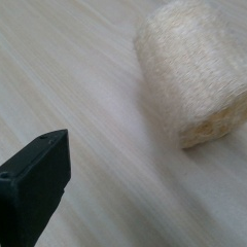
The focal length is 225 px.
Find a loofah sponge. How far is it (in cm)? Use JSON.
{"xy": [200, 72], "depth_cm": 10.8}
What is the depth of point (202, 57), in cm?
11.1
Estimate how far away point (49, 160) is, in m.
0.074
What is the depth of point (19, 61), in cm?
18.4
